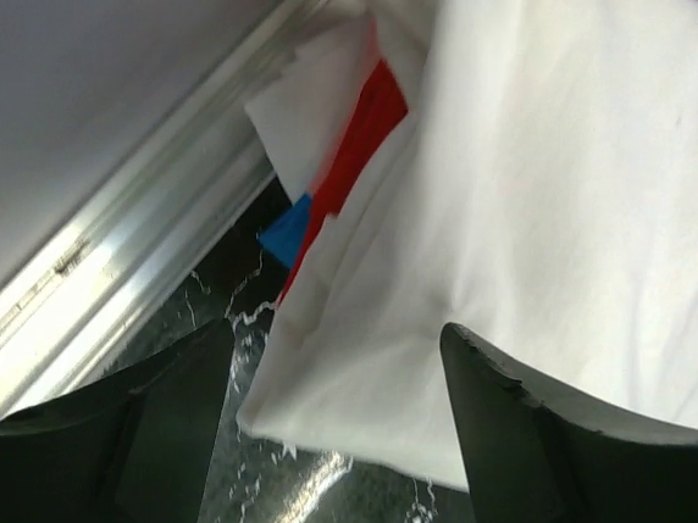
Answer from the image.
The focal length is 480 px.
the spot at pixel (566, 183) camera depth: 166 millimeters
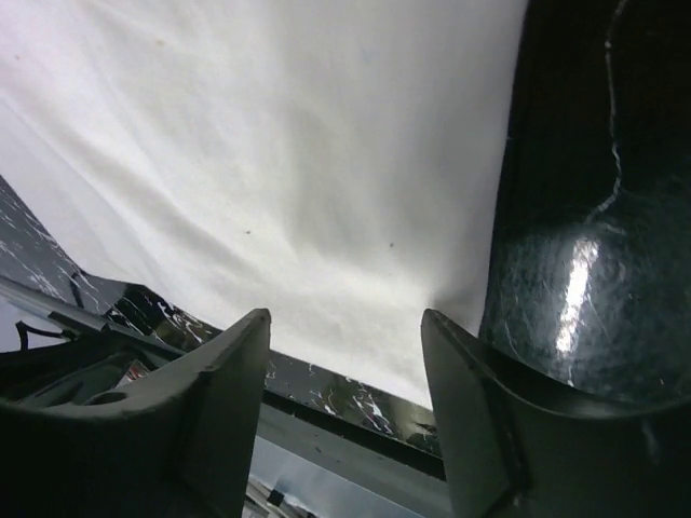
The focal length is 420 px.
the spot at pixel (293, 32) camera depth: 106 millimeters
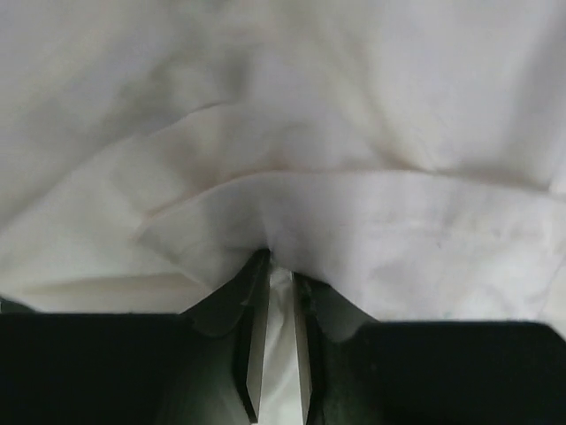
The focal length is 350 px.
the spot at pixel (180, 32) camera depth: 108 millimeters
